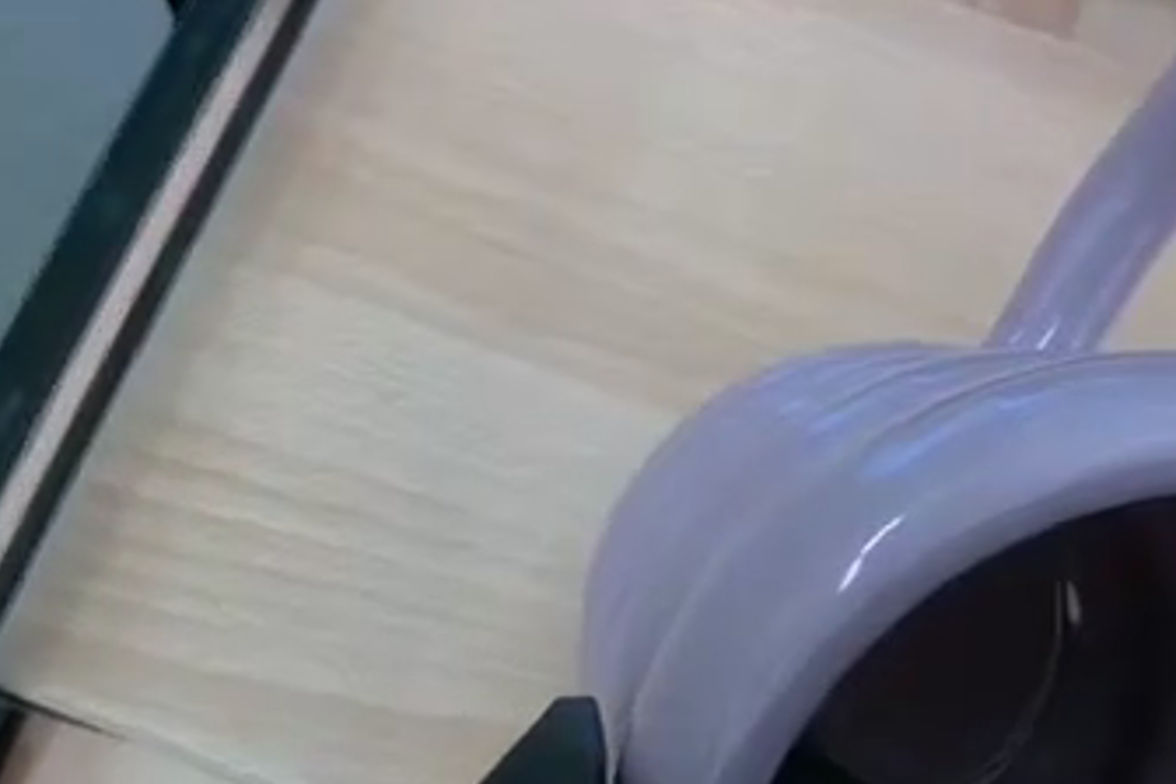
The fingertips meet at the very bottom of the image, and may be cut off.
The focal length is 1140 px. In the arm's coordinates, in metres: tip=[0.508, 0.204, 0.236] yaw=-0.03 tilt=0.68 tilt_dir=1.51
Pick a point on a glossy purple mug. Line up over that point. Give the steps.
Glossy purple mug: at (1090, 750)
Spot straight below the gripper: (644, 748)
Offset right in the picture ≈ 0.062 m
Offset up in the picture ≈ 0.006 m
Picture right, in the arm's axes = (cos(yaw), sin(yaw)) = (cos(-0.03), sin(-0.03)) = (1.000, -0.030)
Picture up, in the arm's axes = (-sin(yaw), cos(yaw)) = (0.030, 1.000)
Move = offset right × picture right + offset up × picture up = 0.062 × (1.000, -0.030) + 0.006 × (0.030, 1.000) = (0.062, 0.004) m
New position = tip + move = (0.508, 0.204) + (0.062, 0.004) = (0.570, 0.208) m
Distance to move = √(0.062² + 0.004²) = 0.062 m
Lined up to begin with (within 0.02 m)? 0.062 ≥ 0.02, so no
